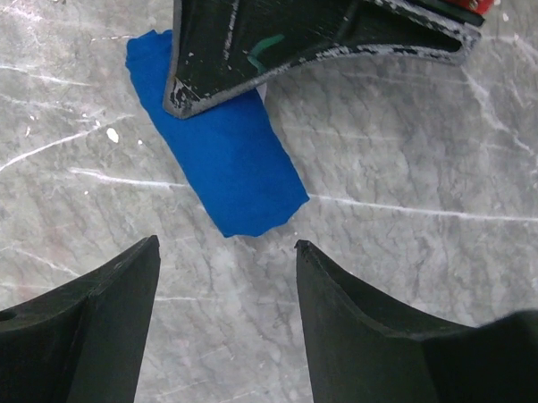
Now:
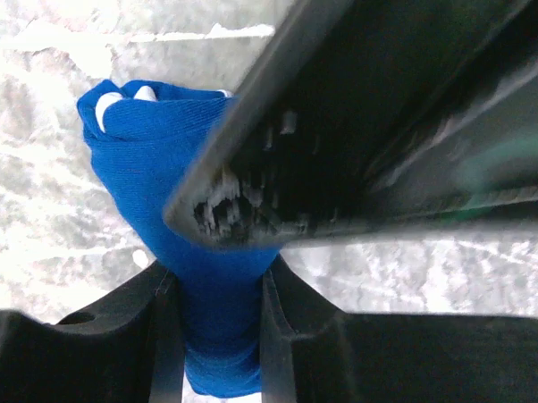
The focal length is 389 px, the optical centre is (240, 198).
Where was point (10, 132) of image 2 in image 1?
[8, 53]
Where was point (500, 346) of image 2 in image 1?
on the gripper
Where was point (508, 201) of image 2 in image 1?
moved
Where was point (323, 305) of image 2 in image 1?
on the gripper
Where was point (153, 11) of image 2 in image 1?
out of view
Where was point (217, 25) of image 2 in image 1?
out of view
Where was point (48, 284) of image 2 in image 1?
[51, 171]
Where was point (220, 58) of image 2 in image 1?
out of view
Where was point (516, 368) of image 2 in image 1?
on the gripper
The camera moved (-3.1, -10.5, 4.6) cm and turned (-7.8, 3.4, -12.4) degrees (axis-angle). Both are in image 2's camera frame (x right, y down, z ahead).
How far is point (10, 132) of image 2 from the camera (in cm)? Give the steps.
Same point in image 1: (8, 53)
Lens distortion: small
With the camera's turn undone = (8, 53) rotated by (7.8, -3.4, 12.4) degrees = (4, -74)
Disparity in y = -74 - 132 = -206 px
Pixels from centre = -74 - 198 = -272 px
Depth = (focal length * move down - pixels from centre * move ahead) / disparity = (389 * (-10.5) - (-272) * 4.6) / (-206) = (-4084.5 - (-1251.2)) / (-206) = -2833.3 / (-206) = 13.8 cm
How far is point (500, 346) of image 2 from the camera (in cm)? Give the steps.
Same point in image 1: it moves with the camera, so can't triangulate
Depth ~ 3.2 cm
